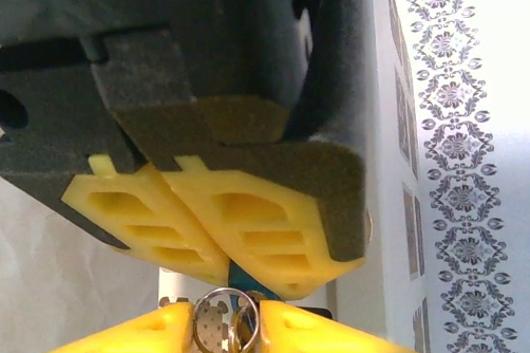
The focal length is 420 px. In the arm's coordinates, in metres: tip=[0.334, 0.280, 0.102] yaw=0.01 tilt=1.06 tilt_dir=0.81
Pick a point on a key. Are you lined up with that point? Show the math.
Key: at (241, 341)
Where the gripper would land, going straight down: (226, 323)
Offset right in the image: about 0.004 m
Offset up in the image: about -0.004 m
Image right, in the arm's axes = (cos(yaw), sin(yaw)) = (cos(0.01), sin(0.01)) = (1.000, 0.010)
Image up, in the arm's axes = (-sin(yaw), cos(yaw)) = (-0.010, 1.000)
Move = offset right * image right + offset up * image up = 0.004 * (1.000, 0.010) + (-0.004) * (-0.010, 1.000) = (0.004, -0.004) m
Goal = tip + move = (0.334, 0.280) + (0.004, -0.004) = (0.338, 0.276) m
Distance to move = sqrt(0.004^2 + (-0.004)^2) = 0.006 m
Lined up (within 0.02 m)? 0.006 < 0.02, so yes
